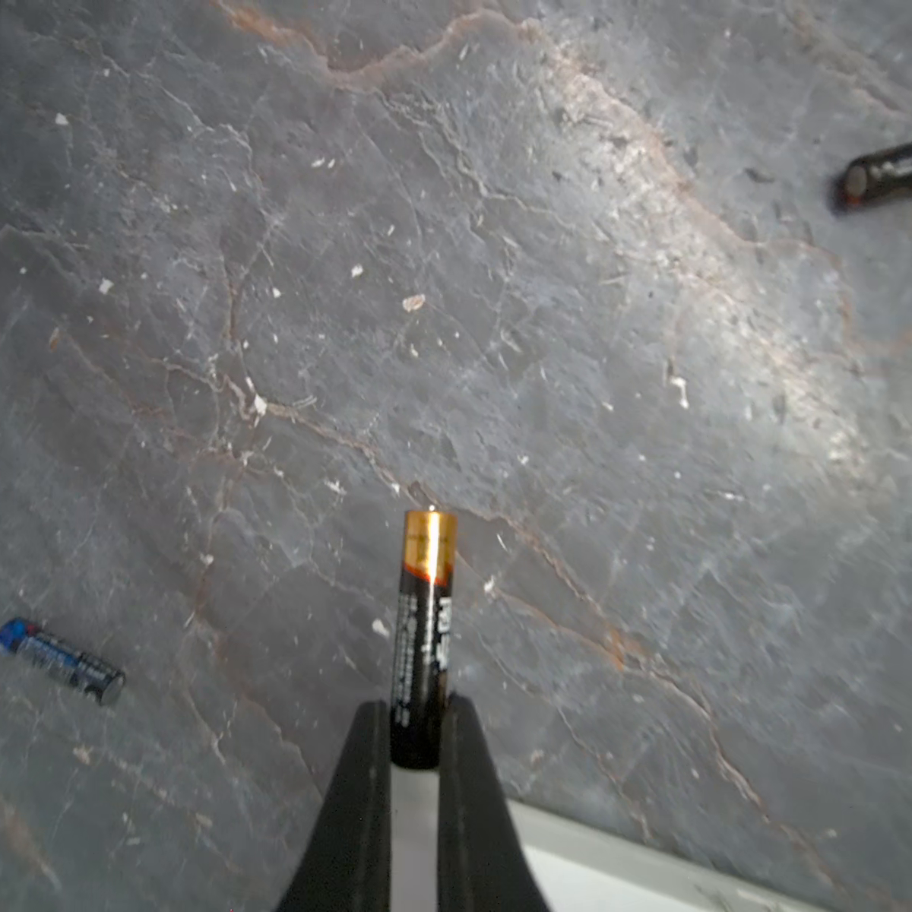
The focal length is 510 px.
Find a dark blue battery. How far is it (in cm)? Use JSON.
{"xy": [20, 638], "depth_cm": 16.4}
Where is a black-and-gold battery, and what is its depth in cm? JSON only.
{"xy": [421, 631], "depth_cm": 9.2}
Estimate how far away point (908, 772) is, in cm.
12.6
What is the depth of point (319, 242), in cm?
15.0
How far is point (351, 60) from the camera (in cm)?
14.7
